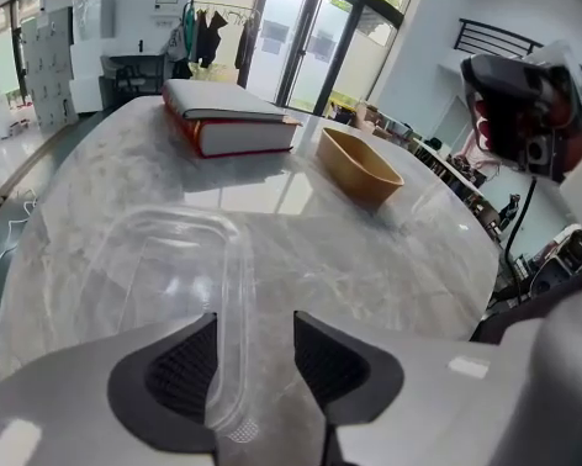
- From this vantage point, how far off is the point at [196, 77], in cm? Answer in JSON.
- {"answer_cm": 217.5}
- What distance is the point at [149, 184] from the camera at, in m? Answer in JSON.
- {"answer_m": 0.160}
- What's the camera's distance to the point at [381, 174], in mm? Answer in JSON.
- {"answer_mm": 342}
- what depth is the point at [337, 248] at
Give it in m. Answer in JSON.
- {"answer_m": 0.208}
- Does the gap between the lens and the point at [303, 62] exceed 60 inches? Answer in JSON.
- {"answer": true}
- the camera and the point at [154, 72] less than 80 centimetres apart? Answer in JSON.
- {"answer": false}
